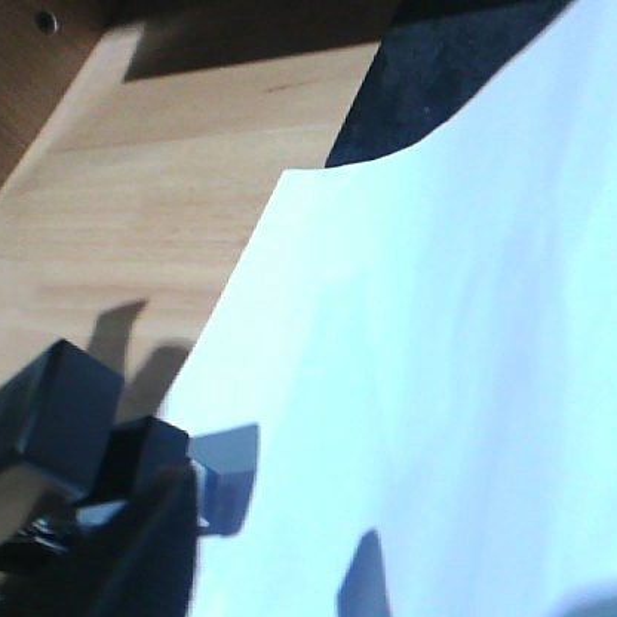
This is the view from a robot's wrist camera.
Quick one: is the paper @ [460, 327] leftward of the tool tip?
no

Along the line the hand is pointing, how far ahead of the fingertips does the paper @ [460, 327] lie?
~0.073 m

